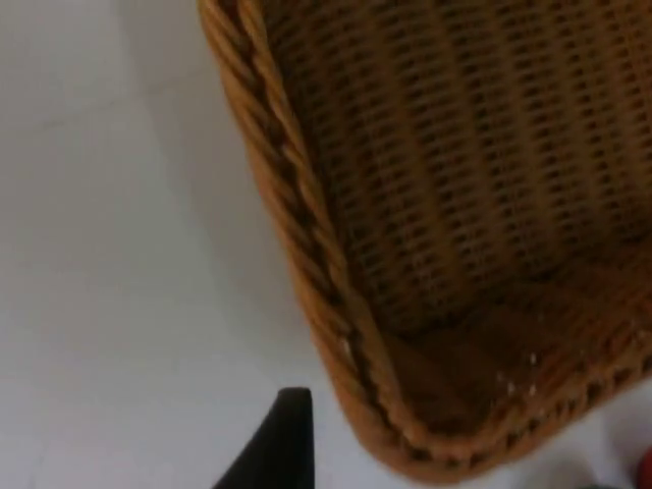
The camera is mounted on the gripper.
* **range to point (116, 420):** 22.8 cm
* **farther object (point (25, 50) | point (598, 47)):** point (598, 47)
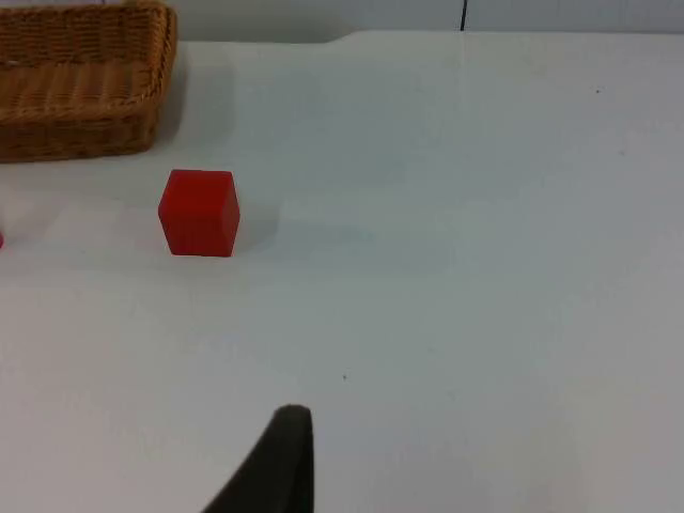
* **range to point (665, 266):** 50.3 cm
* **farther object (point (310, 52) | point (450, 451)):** point (310, 52)
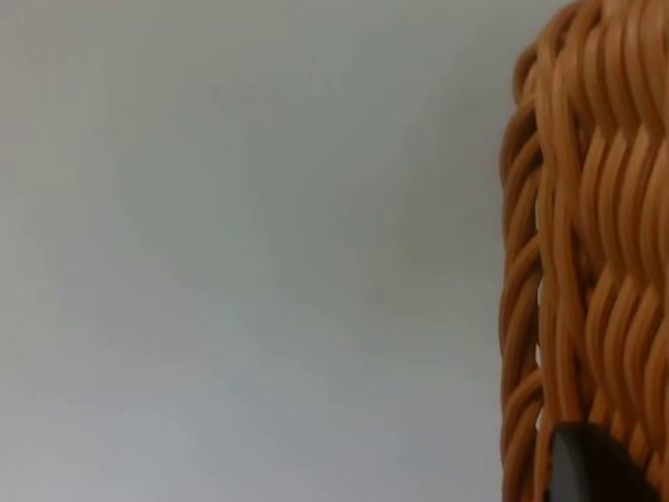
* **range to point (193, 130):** 29.5 cm
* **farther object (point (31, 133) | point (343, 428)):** point (343, 428)
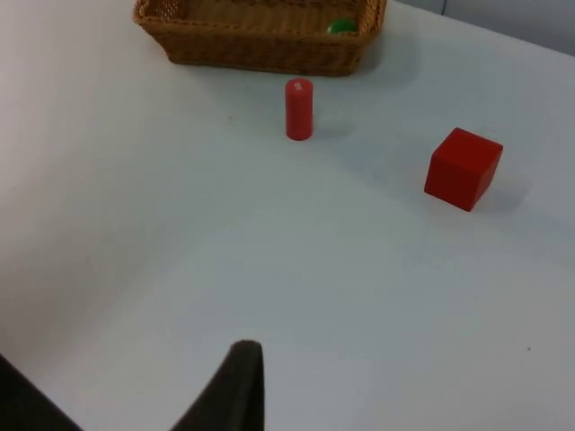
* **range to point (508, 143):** 58.4 cm
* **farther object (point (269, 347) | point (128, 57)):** point (128, 57)
